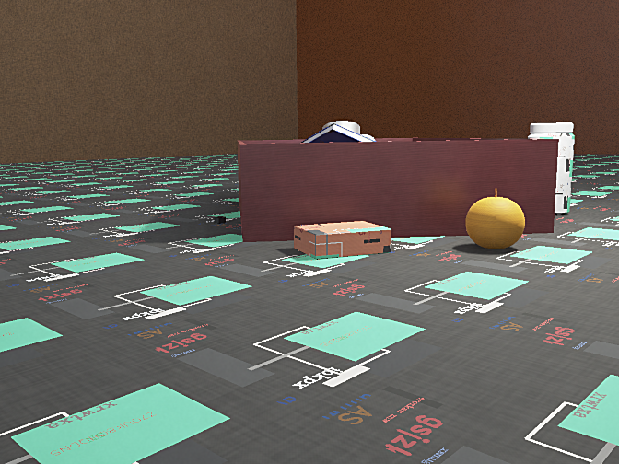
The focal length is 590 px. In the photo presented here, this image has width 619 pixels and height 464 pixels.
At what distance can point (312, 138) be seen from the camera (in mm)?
964

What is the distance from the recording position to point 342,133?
3.006 ft

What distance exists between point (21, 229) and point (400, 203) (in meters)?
0.540

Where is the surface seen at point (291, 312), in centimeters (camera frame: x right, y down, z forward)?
(-1.3, 5.9, 43.2)

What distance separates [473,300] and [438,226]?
0.967 ft

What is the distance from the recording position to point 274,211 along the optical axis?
0.719 metres

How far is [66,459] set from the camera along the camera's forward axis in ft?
0.770

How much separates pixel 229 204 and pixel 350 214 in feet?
1.430

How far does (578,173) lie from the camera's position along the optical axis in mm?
1851

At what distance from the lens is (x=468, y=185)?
74.4 centimetres

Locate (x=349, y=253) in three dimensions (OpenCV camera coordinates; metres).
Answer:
(0.043, 0.023, 0.629)

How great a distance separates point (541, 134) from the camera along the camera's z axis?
0.908m

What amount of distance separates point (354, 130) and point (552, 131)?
376mm

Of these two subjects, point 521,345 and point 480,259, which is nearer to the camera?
point 521,345

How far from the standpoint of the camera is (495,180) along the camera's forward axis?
74.8 centimetres

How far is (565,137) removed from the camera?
89.7 cm

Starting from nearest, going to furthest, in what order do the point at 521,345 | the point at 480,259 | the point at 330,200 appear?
the point at 521,345, the point at 480,259, the point at 330,200

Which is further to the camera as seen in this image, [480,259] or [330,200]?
[330,200]

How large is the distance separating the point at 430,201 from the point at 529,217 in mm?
132

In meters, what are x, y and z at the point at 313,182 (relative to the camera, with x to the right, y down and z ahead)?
(0.005, -0.060, 0.719)

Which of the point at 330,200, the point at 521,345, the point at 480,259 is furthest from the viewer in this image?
the point at 330,200

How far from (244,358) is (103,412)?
3.59 inches
